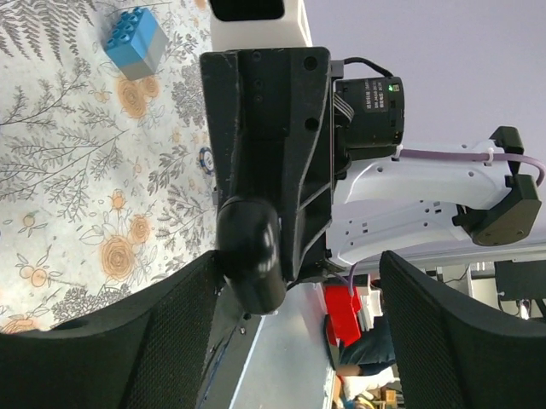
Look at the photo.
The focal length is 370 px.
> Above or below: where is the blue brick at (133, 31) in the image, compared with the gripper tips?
Above
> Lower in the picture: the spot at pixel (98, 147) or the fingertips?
The fingertips
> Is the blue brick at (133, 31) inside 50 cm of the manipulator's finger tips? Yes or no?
Yes
